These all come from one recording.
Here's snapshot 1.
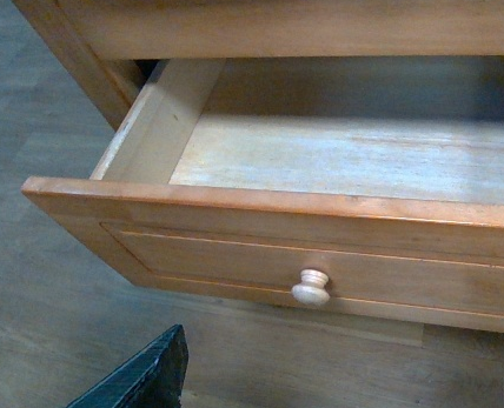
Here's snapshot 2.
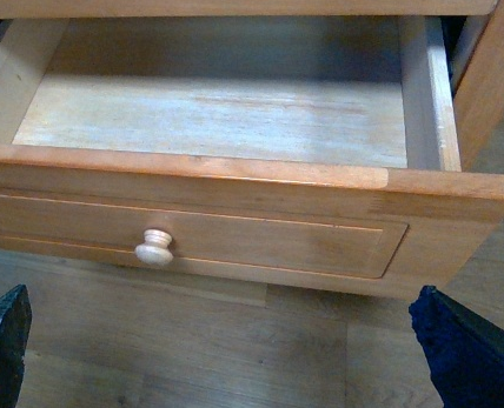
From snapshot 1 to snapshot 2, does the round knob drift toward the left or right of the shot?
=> left
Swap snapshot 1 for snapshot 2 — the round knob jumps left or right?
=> left
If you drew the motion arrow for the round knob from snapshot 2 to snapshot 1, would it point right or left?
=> right
